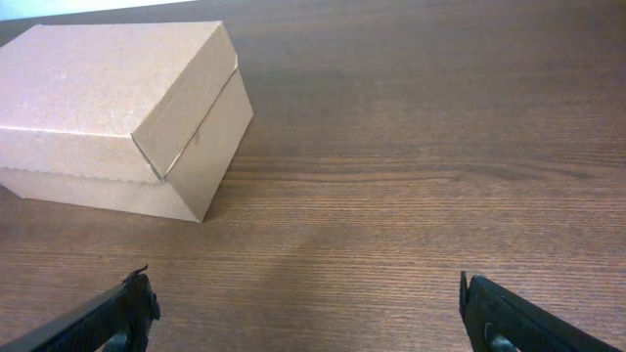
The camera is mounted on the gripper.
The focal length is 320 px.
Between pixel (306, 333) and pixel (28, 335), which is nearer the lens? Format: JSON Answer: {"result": "pixel (28, 335)"}
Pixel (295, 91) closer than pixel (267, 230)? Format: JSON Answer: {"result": false}
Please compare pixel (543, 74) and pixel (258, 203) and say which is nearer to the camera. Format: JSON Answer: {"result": "pixel (258, 203)"}
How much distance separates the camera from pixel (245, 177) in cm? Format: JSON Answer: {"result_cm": 28.4}
